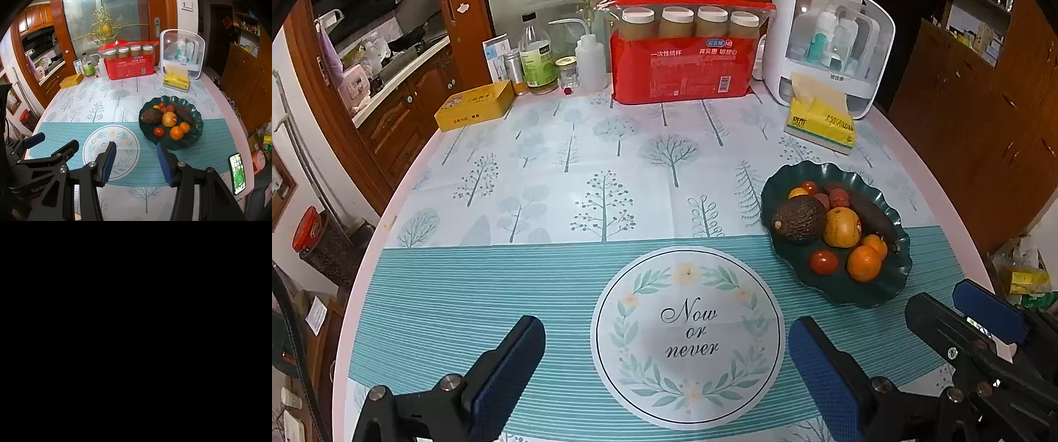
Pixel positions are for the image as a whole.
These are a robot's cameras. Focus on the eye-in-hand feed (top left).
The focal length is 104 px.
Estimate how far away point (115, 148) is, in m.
0.11
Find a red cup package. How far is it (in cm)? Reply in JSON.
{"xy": [130, 65], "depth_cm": 52.5}
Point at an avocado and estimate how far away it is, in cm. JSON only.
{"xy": [151, 116], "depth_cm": 32.6}
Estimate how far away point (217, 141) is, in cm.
29.1
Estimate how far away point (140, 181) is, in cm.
25.1
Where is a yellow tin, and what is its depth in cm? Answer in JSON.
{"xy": [71, 81], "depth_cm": 61.0}
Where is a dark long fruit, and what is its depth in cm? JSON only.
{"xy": [184, 114], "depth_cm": 32.2}
